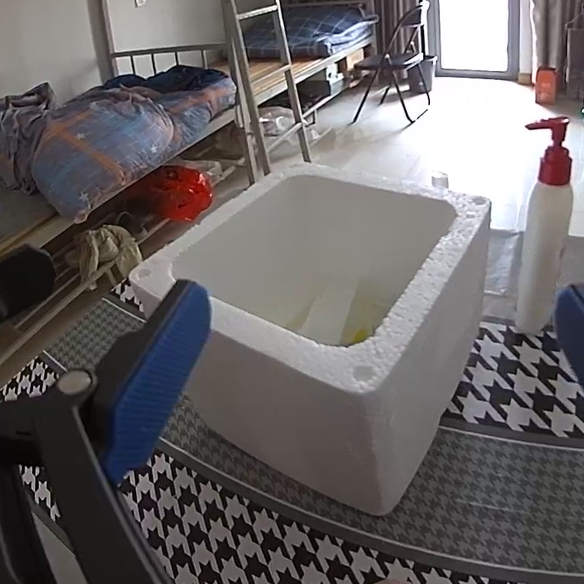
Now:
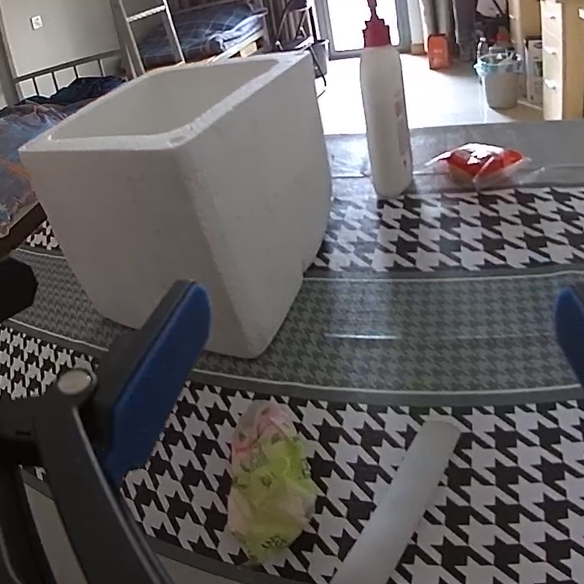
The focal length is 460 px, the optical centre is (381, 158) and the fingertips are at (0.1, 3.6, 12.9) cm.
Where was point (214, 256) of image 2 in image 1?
[377, 462]
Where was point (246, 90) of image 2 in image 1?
[431, 276]
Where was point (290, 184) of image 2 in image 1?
[449, 356]
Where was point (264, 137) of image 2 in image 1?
[441, 326]
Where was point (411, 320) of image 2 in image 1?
[541, 493]
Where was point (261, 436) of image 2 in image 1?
out of view
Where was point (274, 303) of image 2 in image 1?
[410, 466]
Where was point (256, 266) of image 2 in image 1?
[405, 443]
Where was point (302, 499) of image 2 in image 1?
out of view
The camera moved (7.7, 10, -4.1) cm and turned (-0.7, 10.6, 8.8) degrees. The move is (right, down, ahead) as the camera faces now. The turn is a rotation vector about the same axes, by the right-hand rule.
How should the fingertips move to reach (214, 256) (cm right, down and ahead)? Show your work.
Match in image 1: (377, 462)
Lens distortion: too large to triangulate
Depth by eye: about 23.8 cm
Right of the camera: about -9.2 cm
Down from the camera: about 5.4 cm
Offset = (right, down, depth) - fingertips = (-9.2, 5.4, 23.8) - (0.1, 3.6, 12.9) = (-9.3, 1.8, 10.9) cm
Is that point where the fingertips would close? no
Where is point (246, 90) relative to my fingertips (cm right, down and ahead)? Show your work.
Match in image 1: (431, 276)
Lens distortion: small
With the camera's turn undone = (431, 276) rotated by (0.7, -10.6, -8.8) degrees = (363, 267)
Shift in y = 267 - 90 = 177 px
Pixels from centre = 267 - 158 = 109 px
Depth = (focal length * move down - pixels from centre * move ahead) / shift = (460 * 10 - 109 * (-4.1)) / 177 = (4600 - (-446.9)) / 177 = 5046.9 / 177 = 28.5 cm
Right of the camera: about -8.7 cm
Down from the camera: about -4.4 cm
Offset = (right, down, depth) - fingertips = (-8.7, -4.4, 28.5) - (0.1, 3.6, 12.9) = (-8.8, -8.0, 15.6) cm
Is that point where the fingertips would close? no
